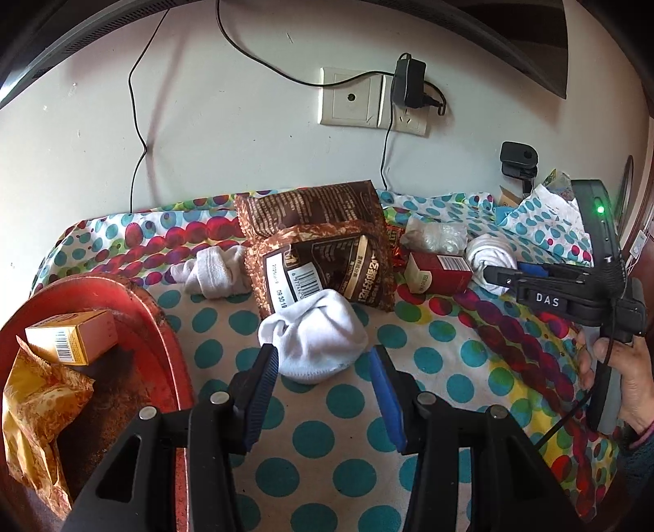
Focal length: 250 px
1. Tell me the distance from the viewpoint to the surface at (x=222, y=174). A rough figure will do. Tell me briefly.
The surface at (x=222, y=174) appears at a camera distance of 0.31m.
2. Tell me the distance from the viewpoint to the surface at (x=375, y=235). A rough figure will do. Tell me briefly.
The surface at (x=375, y=235) appears at a camera distance of 0.19m.
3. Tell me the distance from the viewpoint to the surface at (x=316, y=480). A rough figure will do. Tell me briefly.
The surface at (x=316, y=480) appears at a camera distance of 0.11m.
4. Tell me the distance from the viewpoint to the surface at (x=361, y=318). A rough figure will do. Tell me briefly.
The surface at (x=361, y=318) appears at a camera distance of 0.20m.
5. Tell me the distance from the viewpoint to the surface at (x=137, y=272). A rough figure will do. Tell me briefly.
The surface at (x=137, y=272) appears at a camera distance of 0.23m.
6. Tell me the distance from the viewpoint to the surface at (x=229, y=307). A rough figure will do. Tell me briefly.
The surface at (x=229, y=307) appears at a camera distance of 0.20m.
